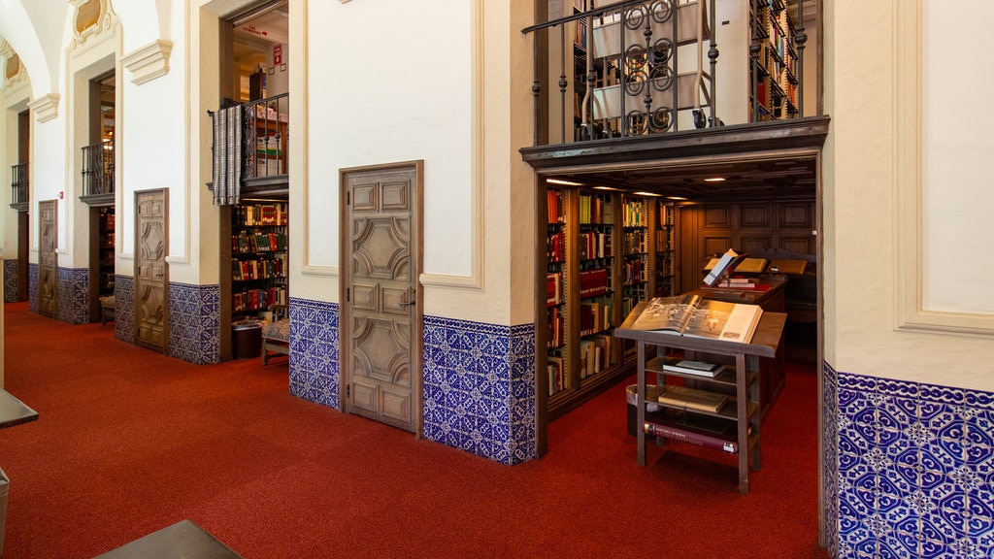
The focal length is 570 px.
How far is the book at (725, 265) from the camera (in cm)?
409.8
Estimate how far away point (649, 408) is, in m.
4.29
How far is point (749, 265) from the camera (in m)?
6.72
